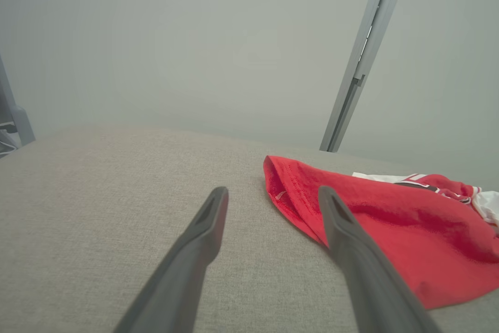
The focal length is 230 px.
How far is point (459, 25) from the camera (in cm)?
60.6
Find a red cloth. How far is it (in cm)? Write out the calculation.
Position in the image: (454, 262)
Edge pixels: (284, 158), (497, 287)
Apparent span = √((497 - 284)² + (287 - 158)²) = 249 px
Real span ≈ 25.8 cm
Depth = focal length × real span / apparent span = 230 × 25.8 / 249 = 23.8 cm
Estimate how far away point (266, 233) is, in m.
0.23
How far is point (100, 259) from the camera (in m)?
0.18
